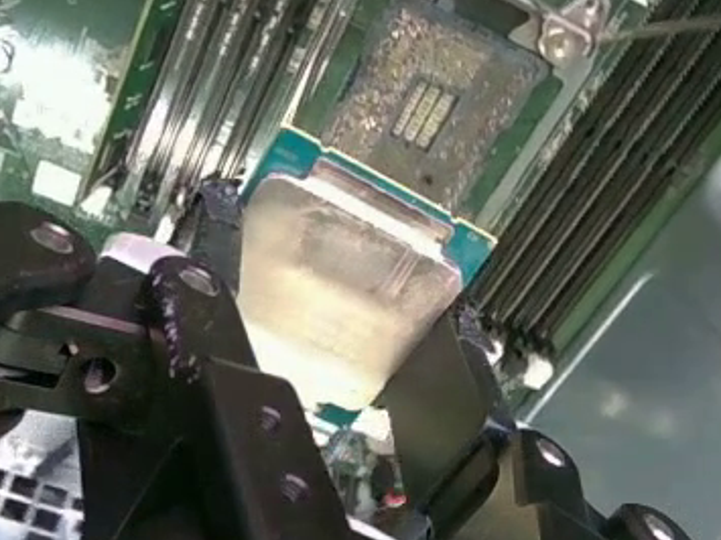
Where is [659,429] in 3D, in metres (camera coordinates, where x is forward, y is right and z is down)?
(0.244, 0.087, 0.047)

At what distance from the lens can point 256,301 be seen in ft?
0.479

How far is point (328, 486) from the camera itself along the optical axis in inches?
3.17

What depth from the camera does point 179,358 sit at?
93mm

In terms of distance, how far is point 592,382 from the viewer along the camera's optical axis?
281mm

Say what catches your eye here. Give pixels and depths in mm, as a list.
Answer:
- cpu [346,258]: 144 mm

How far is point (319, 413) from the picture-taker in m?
0.162

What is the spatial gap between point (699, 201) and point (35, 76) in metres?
0.208

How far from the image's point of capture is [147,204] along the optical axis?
0.243m

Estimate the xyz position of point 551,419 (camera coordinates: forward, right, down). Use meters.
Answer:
(0.294, 0.068, 0.054)

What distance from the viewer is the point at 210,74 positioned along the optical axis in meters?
0.236

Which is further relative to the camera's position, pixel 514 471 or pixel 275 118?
pixel 275 118

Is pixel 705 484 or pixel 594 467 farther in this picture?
pixel 594 467

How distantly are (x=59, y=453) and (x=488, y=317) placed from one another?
0.590 ft

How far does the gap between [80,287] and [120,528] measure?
0.103 ft

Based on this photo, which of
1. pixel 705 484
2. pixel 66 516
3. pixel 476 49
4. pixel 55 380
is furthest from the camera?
pixel 66 516

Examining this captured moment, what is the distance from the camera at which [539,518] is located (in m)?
0.099
